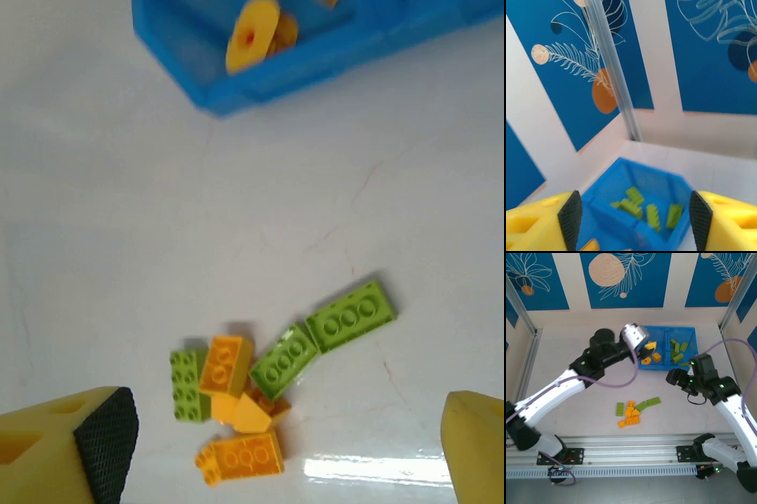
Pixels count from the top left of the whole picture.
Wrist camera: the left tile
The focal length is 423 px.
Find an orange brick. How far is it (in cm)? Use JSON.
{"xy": [246, 456], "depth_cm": 34.4}
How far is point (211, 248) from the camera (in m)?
0.389
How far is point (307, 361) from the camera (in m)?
0.325
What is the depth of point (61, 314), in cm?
50.9
